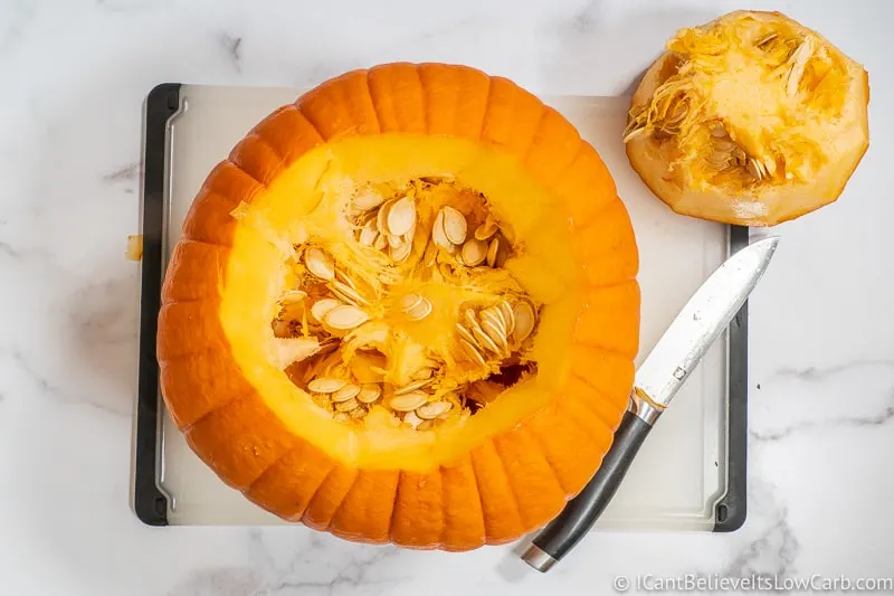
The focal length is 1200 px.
the pumpkin near (x=406, y=309) observed depth (inches) ... 24.8
the cutting board near (x=668, y=281)–the pumpkin near (x=406, y=309) distance (inches) ... 8.0
point-to-point distance the knife near (x=656, y=394)–point (x=700, y=440) (inches) ... 2.4
point (x=855, y=275) observed depth (inches) ... 30.5
point (x=700, y=440) camera depth (inches) ... 29.7
viewer distance to the cutting board near (x=668, y=281) (inches) ... 29.6
the knife near (x=656, y=394) distance to camera (inches) ... 28.1
